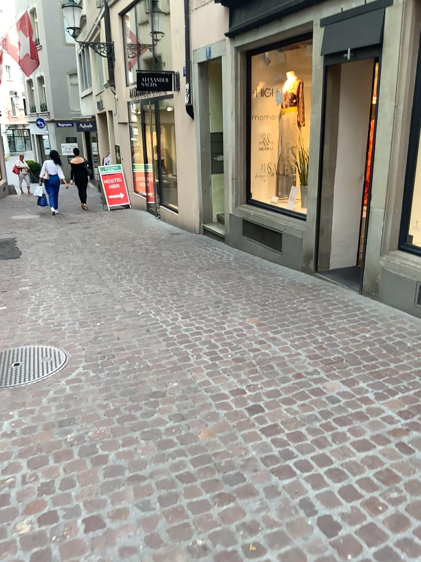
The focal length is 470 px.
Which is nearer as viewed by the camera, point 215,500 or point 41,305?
point 215,500

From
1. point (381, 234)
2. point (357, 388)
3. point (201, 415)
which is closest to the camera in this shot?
point (201, 415)

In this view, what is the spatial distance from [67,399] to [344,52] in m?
3.73

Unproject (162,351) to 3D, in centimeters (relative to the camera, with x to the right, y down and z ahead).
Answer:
(-36, 58, 356)

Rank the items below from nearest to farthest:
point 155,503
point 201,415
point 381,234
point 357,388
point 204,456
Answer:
point 155,503 < point 204,456 < point 201,415 < point 357,388 < point 381,234

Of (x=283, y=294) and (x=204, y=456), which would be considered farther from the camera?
(x=283, y=294)

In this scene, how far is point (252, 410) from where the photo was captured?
8.78 ft

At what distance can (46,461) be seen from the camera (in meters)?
2.29

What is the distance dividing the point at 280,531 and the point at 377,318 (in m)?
2.49

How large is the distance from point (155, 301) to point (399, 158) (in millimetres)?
2586

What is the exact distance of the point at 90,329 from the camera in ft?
13.3

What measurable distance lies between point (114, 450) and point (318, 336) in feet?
6.21

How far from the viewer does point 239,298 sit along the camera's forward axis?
183 inches

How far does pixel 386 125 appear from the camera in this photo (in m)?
3.90

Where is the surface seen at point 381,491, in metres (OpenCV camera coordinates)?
(0.74, 0.93, 2.00)

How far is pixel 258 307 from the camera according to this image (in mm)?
4375

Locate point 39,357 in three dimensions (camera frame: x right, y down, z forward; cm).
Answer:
(-127, 62, 349)

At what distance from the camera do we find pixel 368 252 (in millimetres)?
4332

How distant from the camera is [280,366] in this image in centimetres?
319

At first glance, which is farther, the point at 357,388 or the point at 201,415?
the point at 357,388

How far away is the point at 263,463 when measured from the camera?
2.22 meters

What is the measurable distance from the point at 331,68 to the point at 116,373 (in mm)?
3513

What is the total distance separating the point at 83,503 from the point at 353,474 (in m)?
1.20
